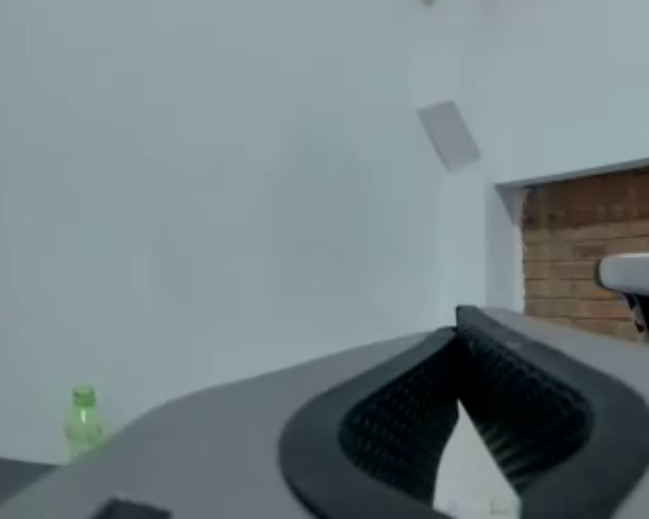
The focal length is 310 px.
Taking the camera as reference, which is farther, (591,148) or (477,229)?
(477,229)

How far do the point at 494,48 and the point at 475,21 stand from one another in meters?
0.138

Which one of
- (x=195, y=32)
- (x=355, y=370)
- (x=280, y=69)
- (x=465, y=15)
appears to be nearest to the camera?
(x=355, y=370)

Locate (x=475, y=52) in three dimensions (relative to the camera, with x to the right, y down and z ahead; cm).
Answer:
(48.6, -70.2, 82.4)

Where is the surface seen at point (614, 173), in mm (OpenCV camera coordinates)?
(802, -193, 606)

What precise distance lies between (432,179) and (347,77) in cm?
41.5

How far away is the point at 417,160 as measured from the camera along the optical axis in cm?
89.2

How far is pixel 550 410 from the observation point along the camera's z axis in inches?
2.52

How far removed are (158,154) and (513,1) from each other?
123.0 centimetres

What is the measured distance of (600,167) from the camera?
562 mm

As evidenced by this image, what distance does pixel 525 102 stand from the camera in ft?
2.398

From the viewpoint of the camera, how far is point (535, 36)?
0.674 metres

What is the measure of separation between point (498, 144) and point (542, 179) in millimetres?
192

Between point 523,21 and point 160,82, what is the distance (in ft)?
3.631

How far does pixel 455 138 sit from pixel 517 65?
0.350 m

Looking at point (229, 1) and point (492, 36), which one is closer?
point (229, 1)

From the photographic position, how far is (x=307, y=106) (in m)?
0.705

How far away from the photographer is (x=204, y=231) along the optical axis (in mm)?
627

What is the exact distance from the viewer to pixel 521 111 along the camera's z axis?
74.5 centimetres

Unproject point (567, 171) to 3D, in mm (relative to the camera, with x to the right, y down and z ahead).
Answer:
(635, -204, 640)

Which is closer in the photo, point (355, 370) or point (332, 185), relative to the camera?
point (355, 370)

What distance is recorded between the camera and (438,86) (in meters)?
0.812

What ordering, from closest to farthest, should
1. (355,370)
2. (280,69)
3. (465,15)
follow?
(355,370) < (280,69) < (465,15)
